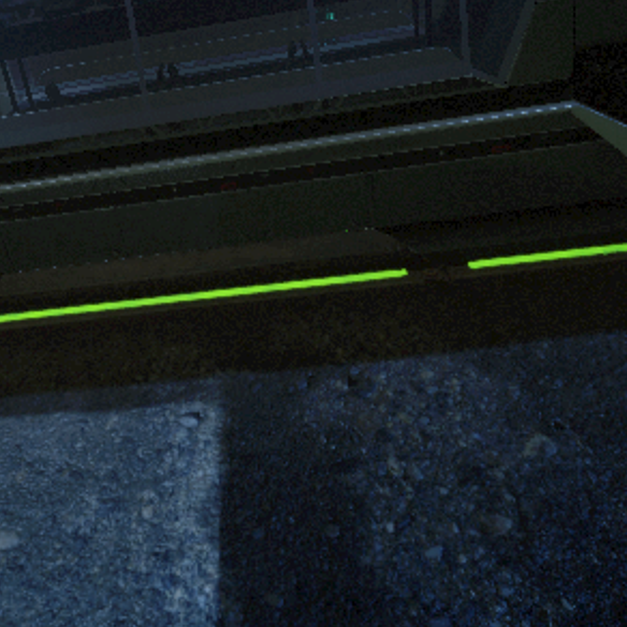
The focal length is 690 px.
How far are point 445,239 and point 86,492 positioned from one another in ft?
16.6

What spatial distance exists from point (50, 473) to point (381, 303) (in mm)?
4835

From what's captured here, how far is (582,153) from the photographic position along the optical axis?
7.87 meters

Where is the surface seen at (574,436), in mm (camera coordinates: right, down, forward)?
(2456, 1109, 7820)

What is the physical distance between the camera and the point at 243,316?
9.90m

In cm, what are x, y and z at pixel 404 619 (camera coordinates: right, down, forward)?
(63, 236, 631)

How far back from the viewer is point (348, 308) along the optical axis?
9894 millimetres

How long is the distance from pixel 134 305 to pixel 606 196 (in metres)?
6.16

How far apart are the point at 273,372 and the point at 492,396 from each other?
2462mm

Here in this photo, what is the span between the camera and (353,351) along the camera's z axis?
9.13 m

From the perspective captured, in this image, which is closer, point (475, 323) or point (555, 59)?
point (555, 59)

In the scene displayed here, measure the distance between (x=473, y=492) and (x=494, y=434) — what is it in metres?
0.81

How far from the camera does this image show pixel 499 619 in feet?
20.7

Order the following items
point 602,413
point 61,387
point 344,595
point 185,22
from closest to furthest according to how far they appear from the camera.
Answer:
point 344,595, point 185,22, point 602,413, point 61,387

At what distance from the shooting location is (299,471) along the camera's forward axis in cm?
759

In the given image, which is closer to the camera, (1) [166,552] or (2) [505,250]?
(1) [166,552]

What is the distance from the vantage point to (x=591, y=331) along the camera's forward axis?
30.0 ft

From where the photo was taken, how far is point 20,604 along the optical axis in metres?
6.44

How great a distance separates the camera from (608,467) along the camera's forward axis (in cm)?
750

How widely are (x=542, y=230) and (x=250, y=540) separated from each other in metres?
4.92

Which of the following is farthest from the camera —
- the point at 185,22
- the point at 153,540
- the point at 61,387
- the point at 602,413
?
the point at 61,387

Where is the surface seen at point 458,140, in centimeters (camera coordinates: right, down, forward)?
(150, -189, 761)

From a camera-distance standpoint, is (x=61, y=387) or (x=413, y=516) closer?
(x=413, y=516)
